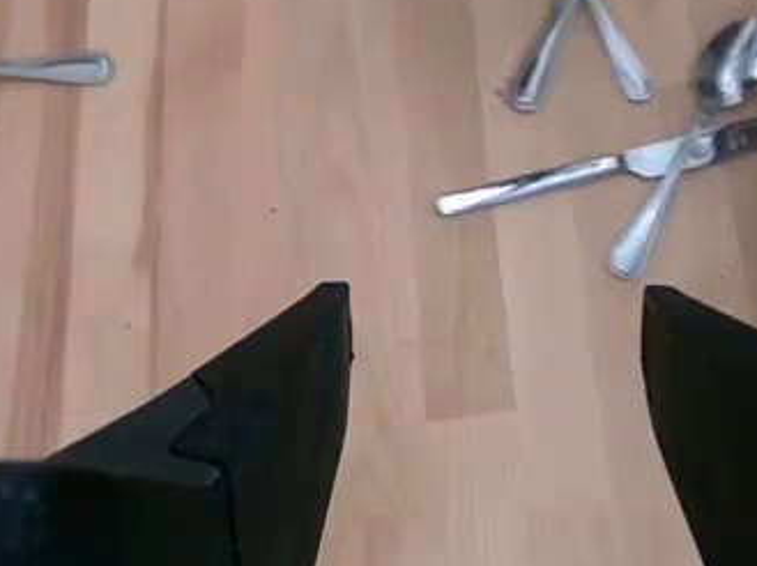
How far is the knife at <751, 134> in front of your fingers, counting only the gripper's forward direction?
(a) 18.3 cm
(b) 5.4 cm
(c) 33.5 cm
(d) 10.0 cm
(c) 33.5 cm
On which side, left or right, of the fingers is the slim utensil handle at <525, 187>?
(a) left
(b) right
(b) right
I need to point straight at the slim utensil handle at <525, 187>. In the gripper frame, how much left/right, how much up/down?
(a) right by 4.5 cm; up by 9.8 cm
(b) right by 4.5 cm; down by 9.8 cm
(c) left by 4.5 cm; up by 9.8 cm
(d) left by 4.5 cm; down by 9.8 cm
(b) right by 4.5 cm; down by 9.8 cm
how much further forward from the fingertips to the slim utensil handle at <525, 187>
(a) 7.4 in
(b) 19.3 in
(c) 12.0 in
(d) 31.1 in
(c) 12.0 in
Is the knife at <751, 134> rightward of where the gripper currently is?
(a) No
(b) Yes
(b) Yes
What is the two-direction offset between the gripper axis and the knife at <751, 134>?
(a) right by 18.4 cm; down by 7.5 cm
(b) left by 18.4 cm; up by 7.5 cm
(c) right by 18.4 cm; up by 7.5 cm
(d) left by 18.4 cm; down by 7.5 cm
(a) right by 18.4 cm; down by 7.5 cm
